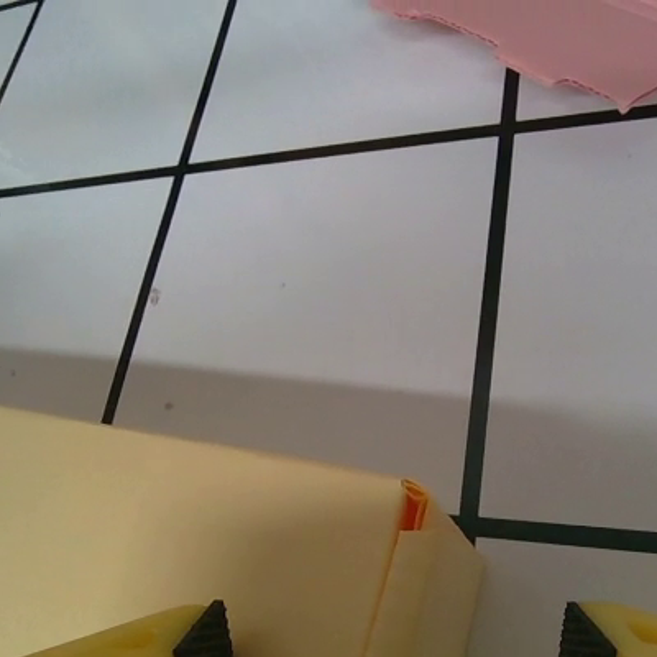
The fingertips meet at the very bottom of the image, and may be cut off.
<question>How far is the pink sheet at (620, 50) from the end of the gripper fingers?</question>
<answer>roughly 5.8 inches</answer>
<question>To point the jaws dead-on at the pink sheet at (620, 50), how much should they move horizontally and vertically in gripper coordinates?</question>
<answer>right 2.2 inches and up 3.1 inches</answer>
